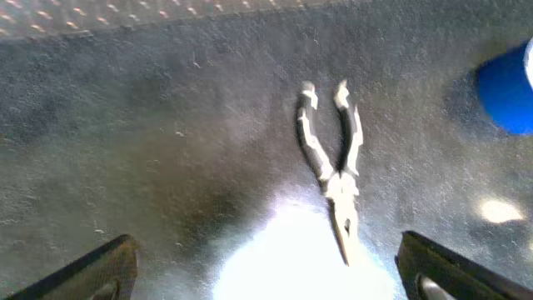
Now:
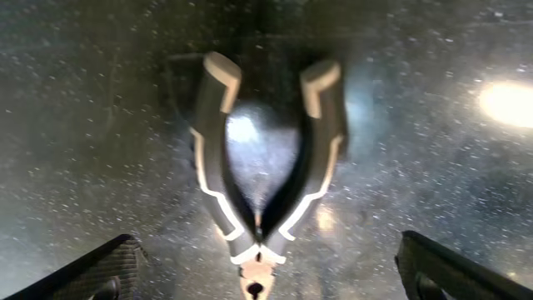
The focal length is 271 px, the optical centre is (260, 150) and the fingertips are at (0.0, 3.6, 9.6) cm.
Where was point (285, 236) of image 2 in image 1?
[351, 168]
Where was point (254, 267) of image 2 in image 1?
[342, 200]
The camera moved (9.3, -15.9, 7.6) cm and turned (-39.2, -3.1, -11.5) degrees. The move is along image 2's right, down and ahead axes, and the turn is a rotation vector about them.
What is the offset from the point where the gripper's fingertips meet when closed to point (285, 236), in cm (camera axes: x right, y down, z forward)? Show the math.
In image 1: (351, 168)
Lens distortion: small
Without the rotation = (351, 168) rotated by (39.2, 3.1, 11.5) degrees = (403, -16)
Disparity in y = -16 - 236 = -252 px
Pixels from centre = -16 - 150 = -166 px
Depth = (focal length * move down - pixels from centre * move ahead) / disparity = (271 * (-15.9) - (-166) * 7.6) / (-252) = (-4308.9 - (-1261.6)) / (-252) = -3047.3 / (-252) = 12.1 cm
Right of the camera = (x - centre x) * depth / focal length = (285 - 260) * 12.1 / 271 = 1.1 cm
Down from the camera = (y - centre y) * depth / focal length = (236 - 150) * 12.1 / 271 = 3.8 cm
Offset = (right, down, depth) - fingertips = (1.1, 3.8, 12.1) - (0.0, 3.6, 9.6) = (1.1, 0.2, 2.5) cm
Between the fingers? no
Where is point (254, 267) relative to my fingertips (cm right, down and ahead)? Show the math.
In image 1: (342, 200)
Lens distortion: small
Without the rotation = (342, 200) rotated by (39.2, 3.1, 11.5) degrees = (375, 23)
Disparity in y = 23 - 267 = -244 px
Pixels from centre = 23 - 150 = -127 px
Depth = (focal length * move down - pixels from centre * move ahead) / disparity = (271 * (-15.9) - (-127) * 7.6) / (-244) = (-4308.9 - (-965.2)) / (-244) = -3343.7 / (-244) = 13.7 cm
Right of the camera = (x - centre x) * depth / focal length = (254 - 260) * 13.7 / 271 = -0.3 cm
Down from the camera = (y - centre y) * depth / focal length = (267 - 150) * 13.7 / 271 = 5.9 cm
Offset = (right, down, depth) - fingertips = (-0.3, 5.9, 13.7) - (0.0, 3.6, 9.6) = (-0.3, 2.3, 4.1) cm
Between the fingers? no
